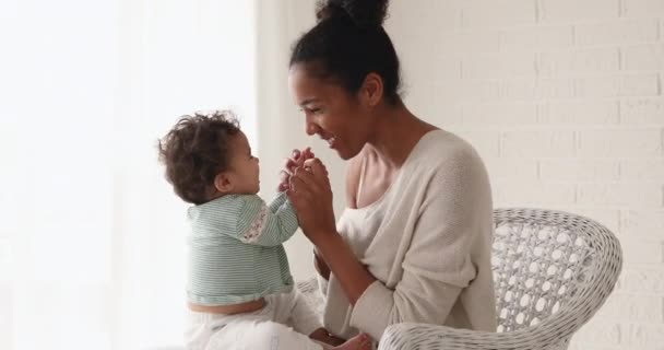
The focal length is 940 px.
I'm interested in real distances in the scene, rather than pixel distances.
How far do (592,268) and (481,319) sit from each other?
236 mm

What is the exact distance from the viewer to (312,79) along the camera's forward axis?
1760mm

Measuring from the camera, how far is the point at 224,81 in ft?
9.40

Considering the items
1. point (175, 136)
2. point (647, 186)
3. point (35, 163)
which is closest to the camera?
point (175, 136)

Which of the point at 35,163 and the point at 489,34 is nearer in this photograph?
the point at 35,163

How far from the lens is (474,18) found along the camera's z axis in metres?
3.21

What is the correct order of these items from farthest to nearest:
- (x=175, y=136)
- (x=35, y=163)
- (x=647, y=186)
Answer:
1. (x=647, y=186)
2. (x=35, y=163)
3. (x=175, y=136)

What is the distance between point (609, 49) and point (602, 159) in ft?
1.14

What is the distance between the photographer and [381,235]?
1.79 m

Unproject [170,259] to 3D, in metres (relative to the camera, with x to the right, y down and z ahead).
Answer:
(-0.45, 0.24, 2.64)

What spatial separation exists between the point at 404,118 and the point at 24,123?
0.87m

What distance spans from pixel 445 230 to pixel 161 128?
114cm

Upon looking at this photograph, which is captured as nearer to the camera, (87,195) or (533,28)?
(87,195)

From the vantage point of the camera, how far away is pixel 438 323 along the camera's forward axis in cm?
171

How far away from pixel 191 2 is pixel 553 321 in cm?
153

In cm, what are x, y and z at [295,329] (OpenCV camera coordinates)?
(-7, 32, 191)

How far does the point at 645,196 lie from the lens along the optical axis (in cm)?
292

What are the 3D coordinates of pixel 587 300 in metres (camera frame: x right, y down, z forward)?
(0.46, 0.23, 1.71)

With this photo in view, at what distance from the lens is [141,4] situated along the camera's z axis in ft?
8.25

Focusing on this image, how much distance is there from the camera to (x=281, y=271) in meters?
1.87

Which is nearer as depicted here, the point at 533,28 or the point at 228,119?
the point at 228,119

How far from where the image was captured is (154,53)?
2.57 meters

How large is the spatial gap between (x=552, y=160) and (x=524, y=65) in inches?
13.0
